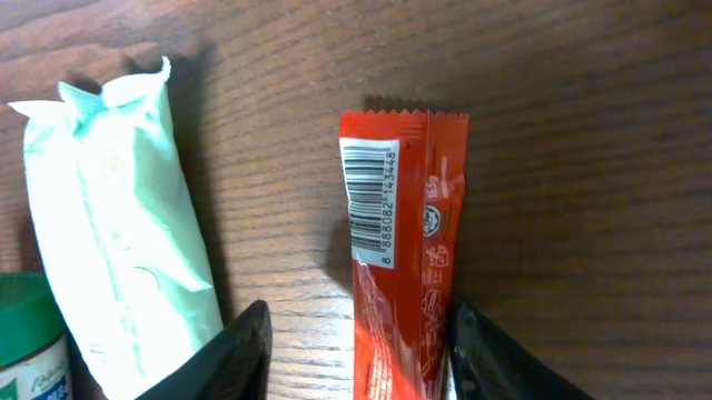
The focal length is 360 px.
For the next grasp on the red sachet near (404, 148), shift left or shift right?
right
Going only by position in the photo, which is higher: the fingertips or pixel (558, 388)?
the fingertips
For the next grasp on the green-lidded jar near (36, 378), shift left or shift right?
left
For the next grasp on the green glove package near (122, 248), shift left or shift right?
left
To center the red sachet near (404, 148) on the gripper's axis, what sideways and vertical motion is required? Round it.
right 1 cm, then up 4 cm
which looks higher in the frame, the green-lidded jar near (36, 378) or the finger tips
the finger tips
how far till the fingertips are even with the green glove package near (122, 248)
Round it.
about 2 cm
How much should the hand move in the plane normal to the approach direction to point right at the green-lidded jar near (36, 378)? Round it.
left 13 cm, then down 6 cm
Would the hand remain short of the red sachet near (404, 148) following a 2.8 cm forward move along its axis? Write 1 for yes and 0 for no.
0
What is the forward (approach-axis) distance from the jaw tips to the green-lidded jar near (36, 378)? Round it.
about 3 cm
